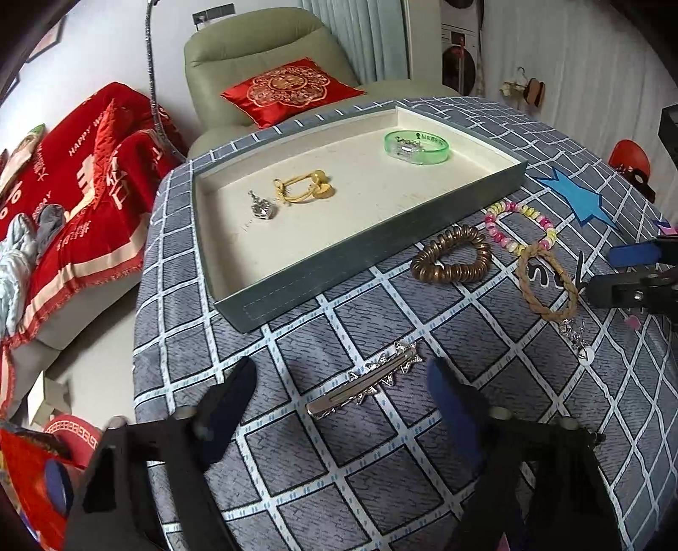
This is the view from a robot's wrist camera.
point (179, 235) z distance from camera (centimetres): 22.6
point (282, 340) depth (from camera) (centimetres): 14.8
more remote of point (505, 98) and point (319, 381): point (505, 98)
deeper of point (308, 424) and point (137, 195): point (137, 195)
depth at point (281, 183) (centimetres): 23.7
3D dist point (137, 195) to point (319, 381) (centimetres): 83.5
